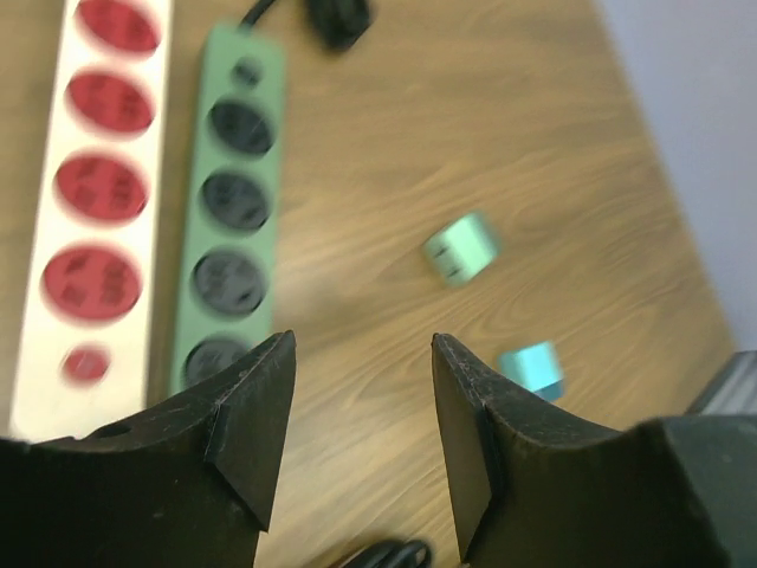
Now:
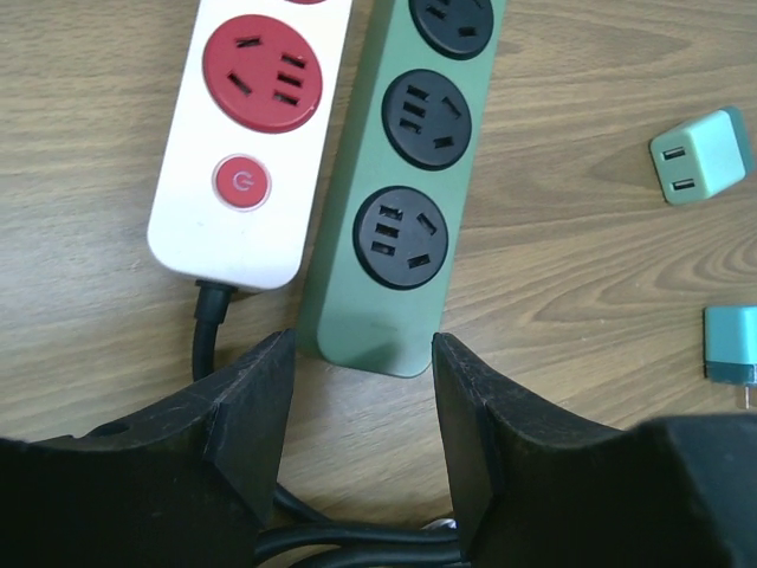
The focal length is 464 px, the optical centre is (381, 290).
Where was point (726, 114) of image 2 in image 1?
[472, 215]
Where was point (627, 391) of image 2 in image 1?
hidden
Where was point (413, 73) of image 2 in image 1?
[213, 250]
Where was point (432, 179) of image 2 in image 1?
[240, 323]
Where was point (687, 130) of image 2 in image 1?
[447, 233]
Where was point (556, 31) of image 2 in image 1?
[332, 183]
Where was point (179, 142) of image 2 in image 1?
[30, 346]
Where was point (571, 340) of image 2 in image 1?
[392, 408]
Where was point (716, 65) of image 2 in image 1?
[463, 179]
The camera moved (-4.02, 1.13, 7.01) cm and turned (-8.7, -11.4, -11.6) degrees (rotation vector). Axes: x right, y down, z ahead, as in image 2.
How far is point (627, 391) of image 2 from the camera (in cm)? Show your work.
Match in image 1: hidden, so can't triangulate
Depth by eye ≈ 25.0 cm
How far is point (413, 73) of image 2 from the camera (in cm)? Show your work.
Match in image 1: (213, 250)
Lens distortion: small
Without the rotation = (213, 250) rotated by (8.7, 11.4, 11.6) degrees = (326, 158)
Parallax in x = 326 − 413 = -87 px
Pixels from centre = 326 − 381 = -55 px
Depth = (focal length × move right − pixels from centre × move ahead) ÷ parallax = (464 × (-4.02) − (-55) × 7.01) ÷ (-87) = (-1865.28 − (-385.55)) ÷ (-87) = -1479.73 ÷ (-87) = 17.0 cm
